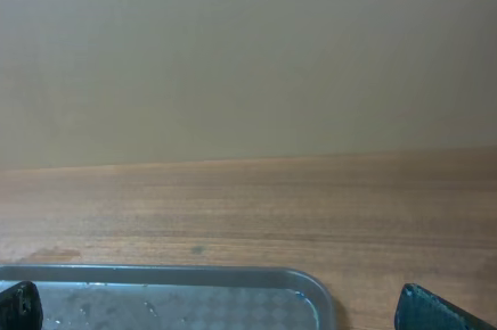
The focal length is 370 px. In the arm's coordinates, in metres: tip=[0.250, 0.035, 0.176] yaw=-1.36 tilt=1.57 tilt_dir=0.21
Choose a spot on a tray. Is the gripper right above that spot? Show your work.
Tray: pixel (198, 274)
Where the gripper would land: below the image
Error right in the image ≈ -0.047 m
Error up in the image ≈ 0.221 m
Image right, in the arm's axes = (cos(yaw), sin(yaw)) = (cos(-1.36), sin(-1.36)) = (0.209, -0.978)
Image up, in the arm's axes = (-sin(yaw), cos(yaw)) = (0.978, 0.209)
Move = error right * image right + error up * image up = -0.047 * (0.209, -0.978) + 0.221 * (0.978, 0.209) = (0.206, 0.092) m
New position = tip + move = (0.250, 0.035) + (0.206, 0.092) = (0.456, 0.127) m
Length of the move = sqrt(0.206^2 + 0.092^2) = 0.226 m
Lined up (within 0.02 m)? 0.226 >= 0.02, so no
